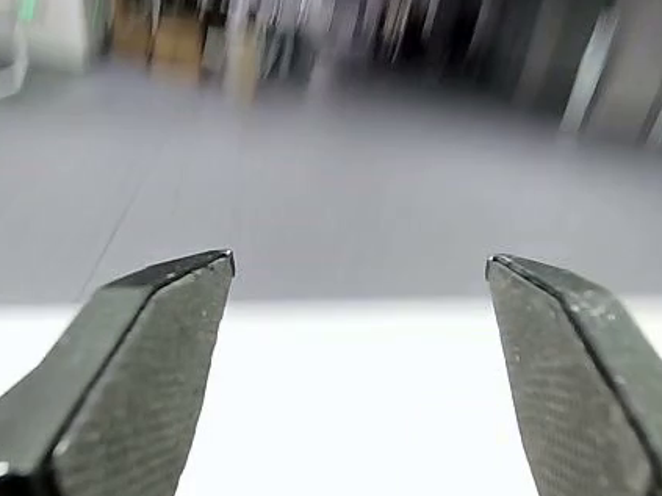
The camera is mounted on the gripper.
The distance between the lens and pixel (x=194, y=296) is 8.4cm.
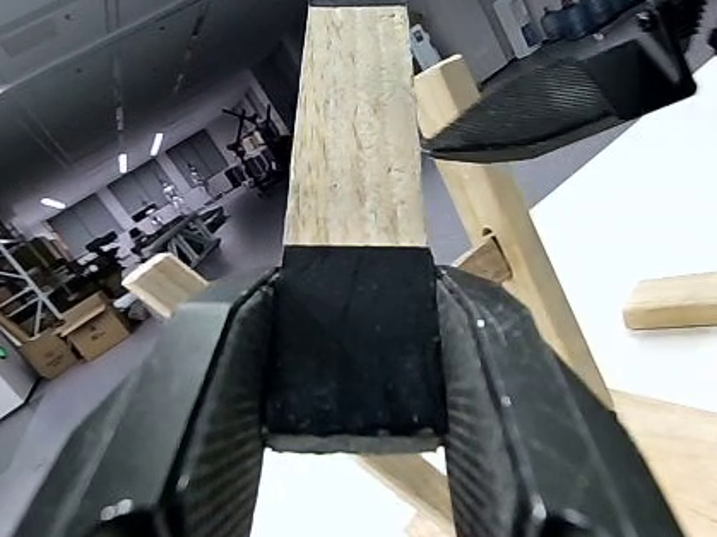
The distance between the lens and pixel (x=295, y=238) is 9.9cm.
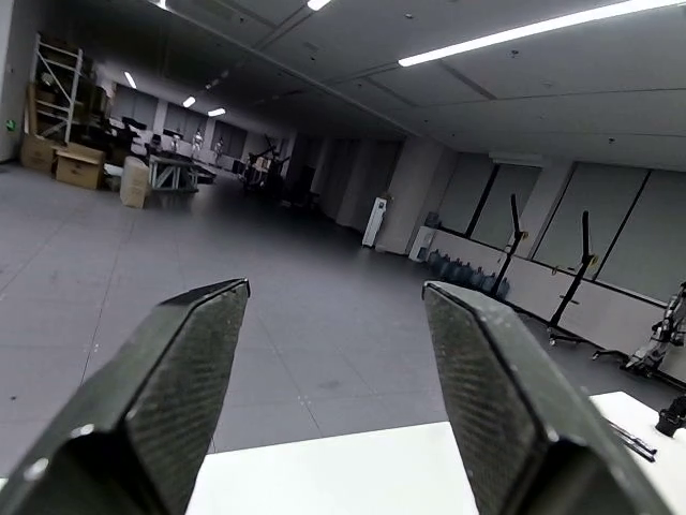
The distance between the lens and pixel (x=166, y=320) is 6.6cm.
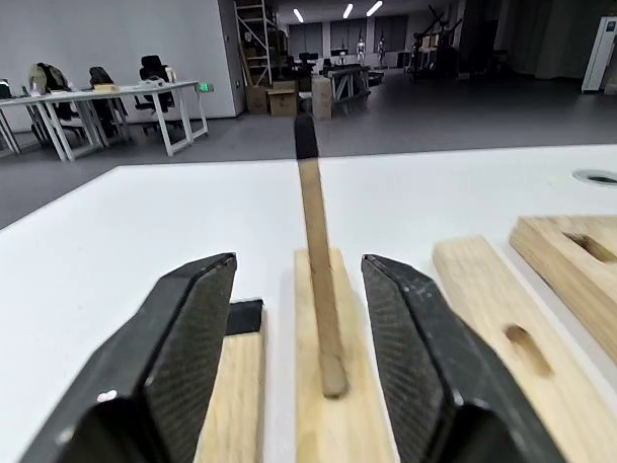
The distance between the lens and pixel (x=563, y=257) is 20.1cm.
